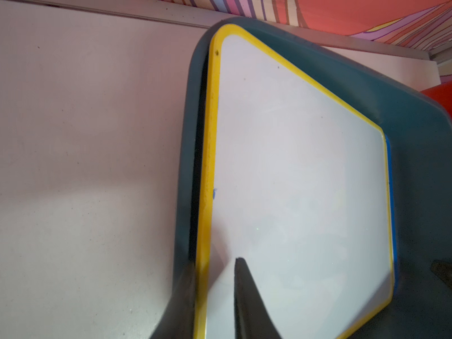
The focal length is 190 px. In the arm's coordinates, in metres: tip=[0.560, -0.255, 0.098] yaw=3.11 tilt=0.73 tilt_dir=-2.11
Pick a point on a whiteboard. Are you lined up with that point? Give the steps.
Whiteboard: at (294, 206)
Spot straight below the gripper: (207, 274)
Offset right in the image: about 0.075 m
Offset up in the image: about 0.029 m
Image right, in the arm's axes = (cos(yaw), sin(yaw)) = (cos(3.11), sin(3.11)) = (-1.000, 0.032)
Image up, in the arm's axes = (-sin(yaw), cos(yaw)) = (-0.032, -1.000)
Move = offset right * image right + offset up * image up = 0.075 * (-1.000, 0.032) + 0.029 * (-0.032, -1.000) = (-0.076, -0.027) m
Target = tip + move = (0.560, -0.255) + (-0.076, -0.027) = (0.484, -0.282) m
Length of the move = sqrt((-0.076)^2 + (-0.027)^2) = 0.081 m
Lined up (within 0.02 m)? 0.081 >= 0.02, so no
